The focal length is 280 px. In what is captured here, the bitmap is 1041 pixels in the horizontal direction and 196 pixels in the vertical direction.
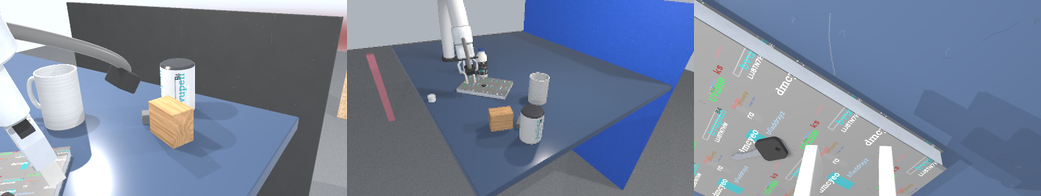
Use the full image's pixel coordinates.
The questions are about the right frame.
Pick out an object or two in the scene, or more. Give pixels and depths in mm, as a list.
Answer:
- key (765, 150): 197 mm
- book (792, 110): 178 mm

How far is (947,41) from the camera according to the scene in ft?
0.534

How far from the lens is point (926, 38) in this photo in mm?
163

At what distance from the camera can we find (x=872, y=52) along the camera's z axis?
0.171m

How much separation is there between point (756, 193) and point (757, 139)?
0.062 meters

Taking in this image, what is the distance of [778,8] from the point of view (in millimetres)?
161

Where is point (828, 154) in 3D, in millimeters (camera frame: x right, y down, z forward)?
(-27, 40, 198)

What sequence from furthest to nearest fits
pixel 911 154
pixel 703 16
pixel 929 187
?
pixel 929 187, pixel 911 154, pixel 703 16

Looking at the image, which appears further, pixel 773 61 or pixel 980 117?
pixel 980 117

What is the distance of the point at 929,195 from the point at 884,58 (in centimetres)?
13.5

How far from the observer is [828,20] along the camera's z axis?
6.39 inches

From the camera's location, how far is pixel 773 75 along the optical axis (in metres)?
0.165

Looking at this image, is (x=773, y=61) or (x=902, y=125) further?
(x=902, y=125)

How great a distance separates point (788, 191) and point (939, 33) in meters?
0.167

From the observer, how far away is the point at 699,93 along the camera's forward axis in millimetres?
177

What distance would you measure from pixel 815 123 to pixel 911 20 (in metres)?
0.088

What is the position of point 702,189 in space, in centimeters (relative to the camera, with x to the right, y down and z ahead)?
(-13.8, 7.6, 23.4)

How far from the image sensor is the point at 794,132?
18.9 centimetres
